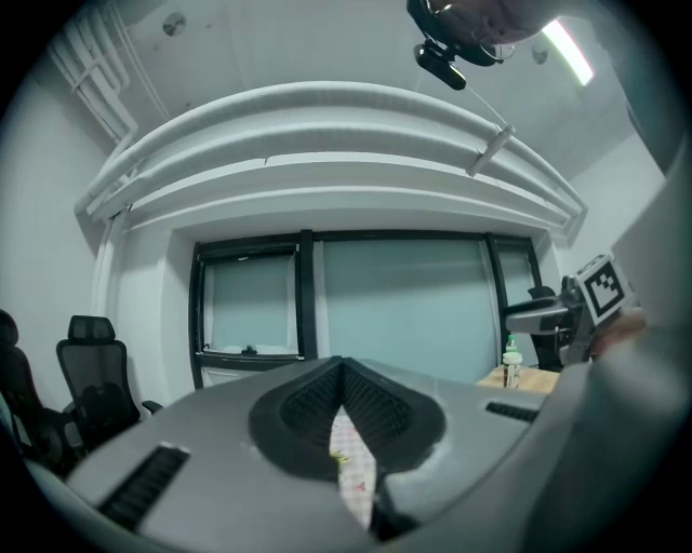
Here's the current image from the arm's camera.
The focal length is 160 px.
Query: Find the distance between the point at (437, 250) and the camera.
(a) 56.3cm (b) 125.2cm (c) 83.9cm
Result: (b)
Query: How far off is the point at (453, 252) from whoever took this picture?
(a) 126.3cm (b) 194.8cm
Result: (a)
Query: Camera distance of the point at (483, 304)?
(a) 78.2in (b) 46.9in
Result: (b)
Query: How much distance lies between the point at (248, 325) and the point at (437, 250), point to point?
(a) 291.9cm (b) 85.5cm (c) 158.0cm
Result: (c)
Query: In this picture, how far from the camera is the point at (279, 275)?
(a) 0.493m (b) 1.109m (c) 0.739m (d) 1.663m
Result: (b)
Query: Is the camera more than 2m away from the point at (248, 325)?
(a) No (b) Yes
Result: (a)
